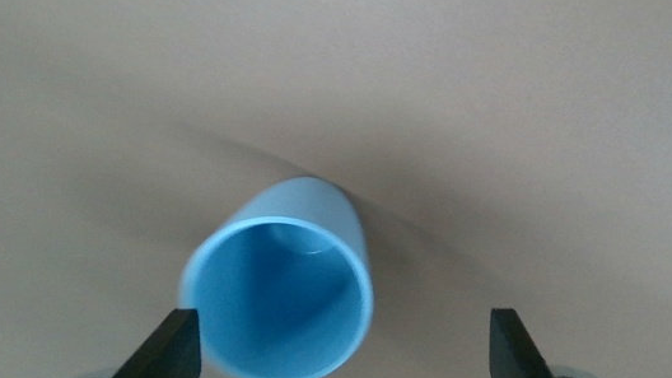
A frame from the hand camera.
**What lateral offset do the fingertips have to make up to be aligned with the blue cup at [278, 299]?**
It comes to 4.1cm left.

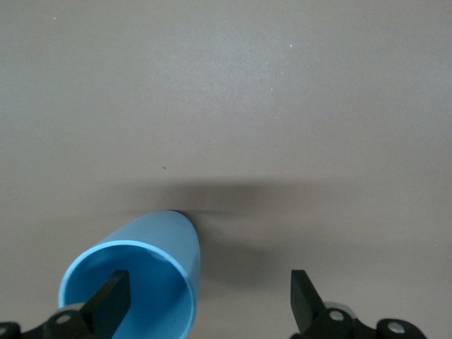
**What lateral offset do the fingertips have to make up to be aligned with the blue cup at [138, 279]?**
It comes to 5.9cm left.

